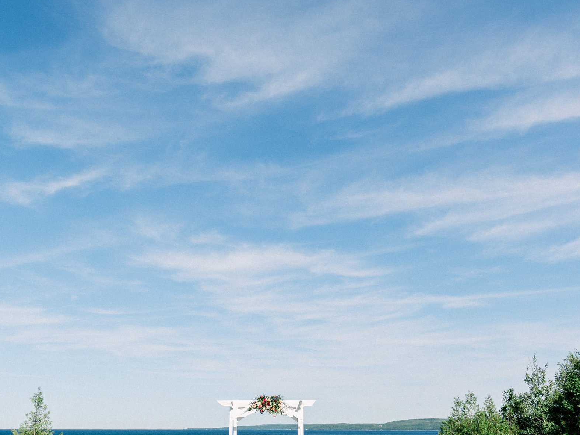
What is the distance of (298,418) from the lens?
17204mm

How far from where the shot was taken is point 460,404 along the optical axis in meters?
23.2

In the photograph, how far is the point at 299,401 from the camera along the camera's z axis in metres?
17.5

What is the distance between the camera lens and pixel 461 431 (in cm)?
2277

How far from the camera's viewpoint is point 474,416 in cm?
2294

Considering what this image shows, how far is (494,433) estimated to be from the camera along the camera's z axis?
22978 mm

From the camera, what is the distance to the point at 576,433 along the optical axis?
90.8ft

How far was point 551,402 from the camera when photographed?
30.1 metres
